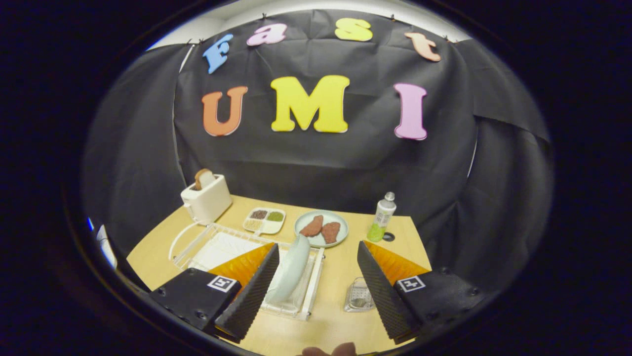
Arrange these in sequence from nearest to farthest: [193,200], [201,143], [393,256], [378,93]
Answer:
[393,256], [193,200], [378,93], [201,143]

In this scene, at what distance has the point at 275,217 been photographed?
0.64 meters

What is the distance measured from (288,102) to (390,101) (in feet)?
1.54

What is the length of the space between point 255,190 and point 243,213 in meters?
0.23

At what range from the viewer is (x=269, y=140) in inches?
28.72

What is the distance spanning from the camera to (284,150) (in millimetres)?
746

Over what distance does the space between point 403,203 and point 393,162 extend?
0.902 ft

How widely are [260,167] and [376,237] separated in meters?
0.67

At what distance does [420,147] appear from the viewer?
0.65 metres

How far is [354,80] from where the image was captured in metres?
0.57

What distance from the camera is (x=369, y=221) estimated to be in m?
0.66

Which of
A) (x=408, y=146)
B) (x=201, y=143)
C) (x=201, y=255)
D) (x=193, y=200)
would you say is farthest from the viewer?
(x=201, y=143)

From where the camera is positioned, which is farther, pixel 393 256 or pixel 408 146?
pixel 408 146

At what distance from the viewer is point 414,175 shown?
709 mm

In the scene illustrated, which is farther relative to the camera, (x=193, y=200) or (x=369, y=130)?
(x=369, y=130)

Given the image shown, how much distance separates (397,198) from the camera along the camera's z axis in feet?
2.55

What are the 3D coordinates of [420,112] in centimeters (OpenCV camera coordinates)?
(47.2, -37.4, 56.7)

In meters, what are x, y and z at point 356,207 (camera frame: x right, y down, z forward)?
(0.192, 0.158, 0.835)

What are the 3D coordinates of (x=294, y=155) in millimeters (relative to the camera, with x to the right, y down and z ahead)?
(-126, -148, 752)

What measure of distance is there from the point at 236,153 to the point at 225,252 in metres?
0.59

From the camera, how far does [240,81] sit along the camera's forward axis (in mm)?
579

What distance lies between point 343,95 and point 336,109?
8.7 centimetres

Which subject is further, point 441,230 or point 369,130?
point 441,230
